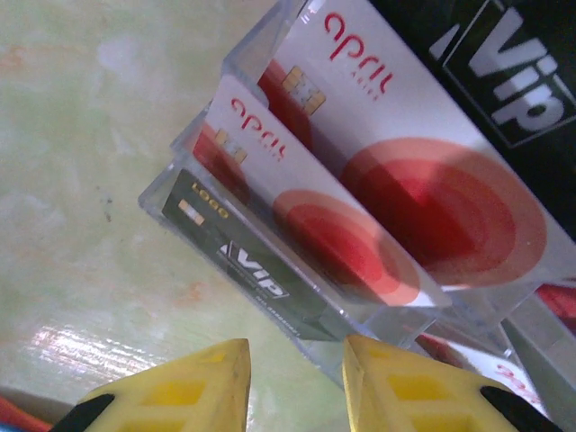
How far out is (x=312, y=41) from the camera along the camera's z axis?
76 millimetres

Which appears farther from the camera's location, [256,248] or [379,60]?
[256,248]

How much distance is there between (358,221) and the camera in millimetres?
94

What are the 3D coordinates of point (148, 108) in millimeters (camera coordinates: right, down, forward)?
(-62, -47, 151)

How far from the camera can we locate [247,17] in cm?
15.2

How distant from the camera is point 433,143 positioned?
76mm

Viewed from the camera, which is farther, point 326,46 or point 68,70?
point 68,70

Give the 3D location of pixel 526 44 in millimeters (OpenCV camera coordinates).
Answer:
(44, -32, 65)

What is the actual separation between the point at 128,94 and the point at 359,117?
112 mm

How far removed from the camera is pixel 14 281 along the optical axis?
0.495 feet

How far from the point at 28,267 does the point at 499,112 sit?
7.18 inches

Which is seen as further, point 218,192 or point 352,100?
point 218,192

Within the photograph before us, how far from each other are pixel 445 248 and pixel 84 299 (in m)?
0.150

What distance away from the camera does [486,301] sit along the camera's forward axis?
98mm

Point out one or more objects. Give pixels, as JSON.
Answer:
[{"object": "clear stand", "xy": [166, 200]}]

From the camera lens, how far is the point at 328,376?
173 millimetres

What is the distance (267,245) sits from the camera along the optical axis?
0.371 ft

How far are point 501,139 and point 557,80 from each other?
0.015 metres
